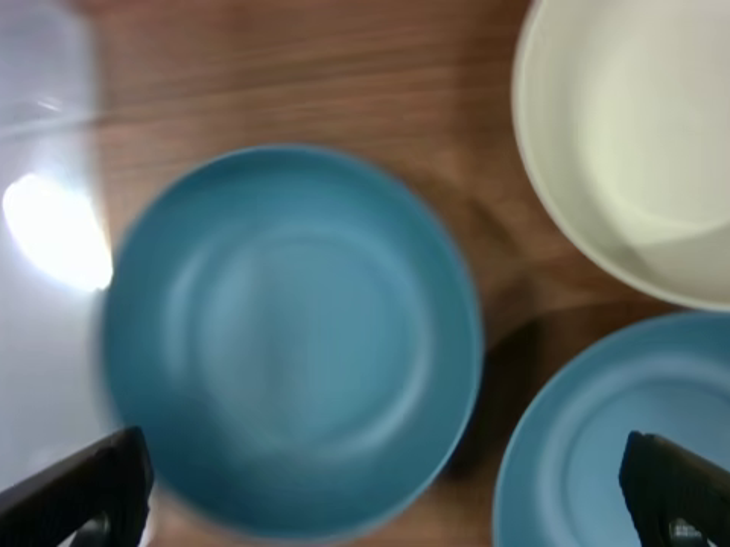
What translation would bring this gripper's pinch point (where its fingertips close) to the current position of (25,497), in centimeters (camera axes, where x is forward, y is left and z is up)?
(-2.7, 5.1, 0.5)

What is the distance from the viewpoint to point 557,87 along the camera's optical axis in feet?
0.82

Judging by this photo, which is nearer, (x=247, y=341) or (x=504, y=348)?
(x=504, y=348)

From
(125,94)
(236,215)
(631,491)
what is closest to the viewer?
(631,491)

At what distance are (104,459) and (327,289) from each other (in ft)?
0.69

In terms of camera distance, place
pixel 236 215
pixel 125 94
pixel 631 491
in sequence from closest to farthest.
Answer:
pixel 631 491 → pixel 236 215 → pixel 125 94

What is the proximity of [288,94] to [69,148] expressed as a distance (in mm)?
143

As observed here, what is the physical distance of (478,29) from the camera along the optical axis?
0.902 ft

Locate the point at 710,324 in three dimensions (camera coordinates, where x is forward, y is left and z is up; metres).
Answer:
(0.237, -0.175, -0.026)

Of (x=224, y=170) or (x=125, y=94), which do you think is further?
(x=125, y=94)

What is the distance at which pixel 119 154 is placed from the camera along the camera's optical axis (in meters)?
0.31

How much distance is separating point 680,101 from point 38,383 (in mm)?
416

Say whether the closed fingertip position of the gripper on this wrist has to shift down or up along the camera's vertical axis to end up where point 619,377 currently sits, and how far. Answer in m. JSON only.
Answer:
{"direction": "down", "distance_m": 0.022}

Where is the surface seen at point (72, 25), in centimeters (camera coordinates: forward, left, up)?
(31.7, 18.1, 15.5)

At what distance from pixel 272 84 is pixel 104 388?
7.66 inches

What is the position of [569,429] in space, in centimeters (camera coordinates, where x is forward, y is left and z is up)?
(26.4, -11.3, -8.6)

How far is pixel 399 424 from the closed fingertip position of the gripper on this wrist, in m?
0.20

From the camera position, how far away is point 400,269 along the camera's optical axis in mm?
280

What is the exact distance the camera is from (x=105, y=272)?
1.029ft

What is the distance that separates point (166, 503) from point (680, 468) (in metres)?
0.31

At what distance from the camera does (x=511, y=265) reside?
0.27m

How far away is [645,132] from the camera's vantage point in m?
0.26

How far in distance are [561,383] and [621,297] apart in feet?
0.21

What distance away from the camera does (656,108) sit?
0.846 ft

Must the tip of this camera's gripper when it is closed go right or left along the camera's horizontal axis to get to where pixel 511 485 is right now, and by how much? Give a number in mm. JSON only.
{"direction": "right", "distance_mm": 72}

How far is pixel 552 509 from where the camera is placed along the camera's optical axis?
0.876 ft

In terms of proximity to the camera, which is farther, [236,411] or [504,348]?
[236,411]
